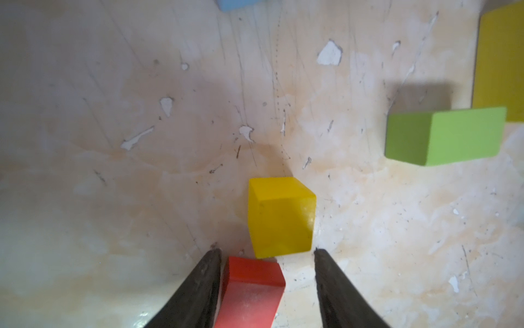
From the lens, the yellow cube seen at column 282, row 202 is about 3 inches away.
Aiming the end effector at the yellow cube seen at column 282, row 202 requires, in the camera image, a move up.
